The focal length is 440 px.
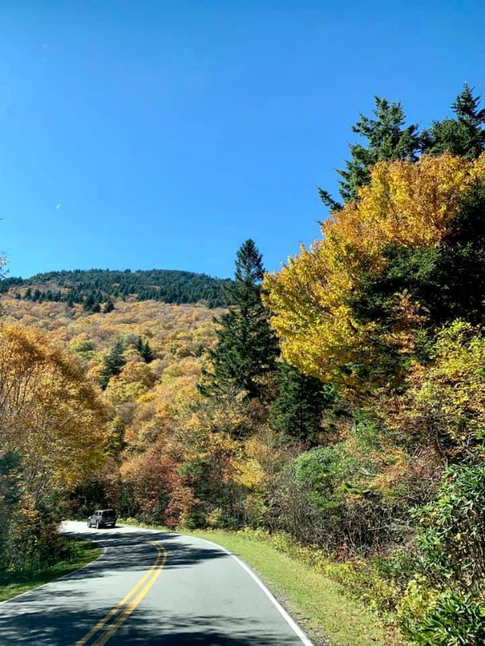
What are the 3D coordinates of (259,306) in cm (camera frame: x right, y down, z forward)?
(175, -167, 4391)

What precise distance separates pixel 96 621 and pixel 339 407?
782 inches

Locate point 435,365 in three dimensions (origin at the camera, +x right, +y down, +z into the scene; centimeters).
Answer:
(527, 116, 1190)

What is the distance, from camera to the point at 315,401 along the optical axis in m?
32.8

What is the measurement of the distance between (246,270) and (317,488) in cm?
2920

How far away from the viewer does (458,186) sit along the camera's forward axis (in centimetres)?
1514

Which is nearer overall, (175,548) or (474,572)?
(474,572)

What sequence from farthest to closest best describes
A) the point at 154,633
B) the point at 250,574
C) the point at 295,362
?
the point at 295,362 → the point at 250,574 → the point at 154,633

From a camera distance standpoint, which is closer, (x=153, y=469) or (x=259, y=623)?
(x=259, y=623)

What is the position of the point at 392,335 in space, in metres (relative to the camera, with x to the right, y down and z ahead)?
(4.82, 0.40, 14.00)

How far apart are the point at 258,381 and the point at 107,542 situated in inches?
750

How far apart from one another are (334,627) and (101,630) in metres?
4.07

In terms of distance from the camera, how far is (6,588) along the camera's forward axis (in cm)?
1452

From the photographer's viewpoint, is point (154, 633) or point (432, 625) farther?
point (154, 633)

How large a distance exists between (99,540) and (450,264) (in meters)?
29.2

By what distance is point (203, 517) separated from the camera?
39.8 m

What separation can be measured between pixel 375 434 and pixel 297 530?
34.3 ft

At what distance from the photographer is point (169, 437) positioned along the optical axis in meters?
50.2

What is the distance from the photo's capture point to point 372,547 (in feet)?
56.2

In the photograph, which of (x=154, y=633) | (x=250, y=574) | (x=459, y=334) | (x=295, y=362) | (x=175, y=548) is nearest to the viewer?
(x=154, y=633)

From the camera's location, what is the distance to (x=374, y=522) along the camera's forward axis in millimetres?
17672

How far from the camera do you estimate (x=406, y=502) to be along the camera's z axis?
12.6m

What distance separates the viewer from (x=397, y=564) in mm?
9625
